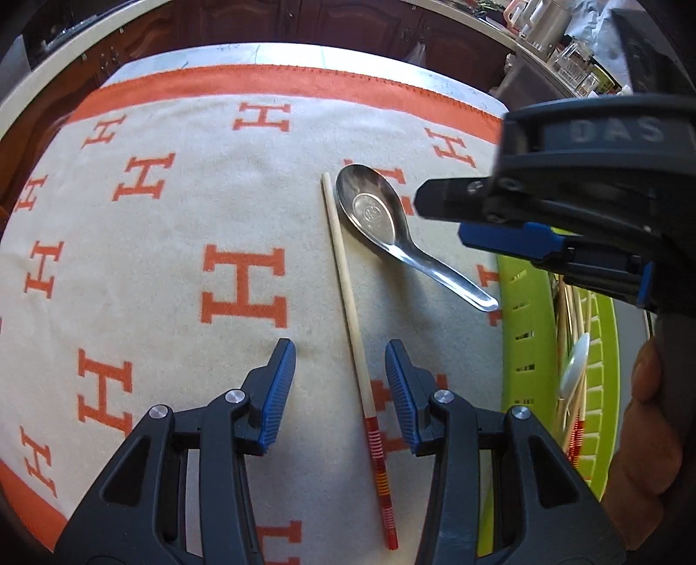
Check the photo: how much farther is the surface at 132,134 than the surface at 340,436?
1: 1.8 inches 2: 2.5 inches 3: 1.3 inches 4: 0.9 inches
=> 1
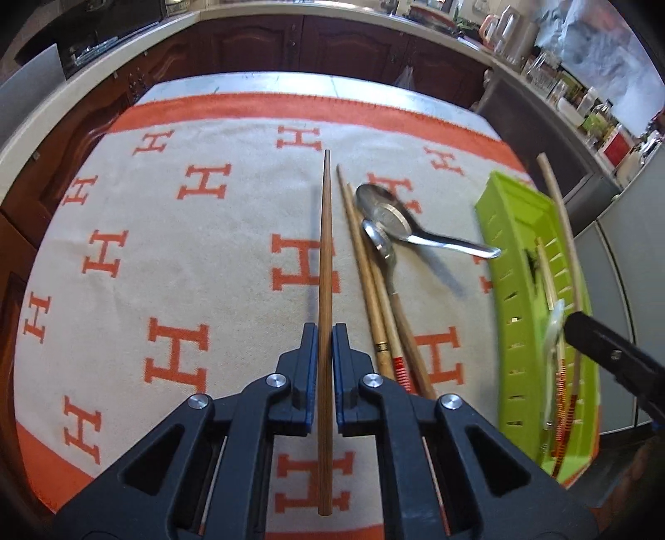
Check the photo: how much farther is the surface at 541,275 than the surface at 218,281?
1: 0.9 inches 2: 1.8 inches
=> 2
